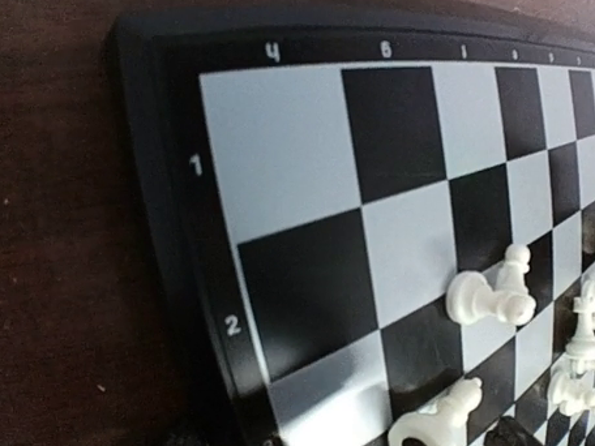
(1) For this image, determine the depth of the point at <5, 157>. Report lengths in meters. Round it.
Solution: 0.07 m.
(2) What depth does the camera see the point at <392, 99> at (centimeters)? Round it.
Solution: 10 cm.
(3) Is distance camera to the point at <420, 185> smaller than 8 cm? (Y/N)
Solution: N.
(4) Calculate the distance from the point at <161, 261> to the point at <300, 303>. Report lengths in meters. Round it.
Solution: 0.03 m.
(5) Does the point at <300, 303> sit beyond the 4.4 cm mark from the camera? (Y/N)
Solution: Y.
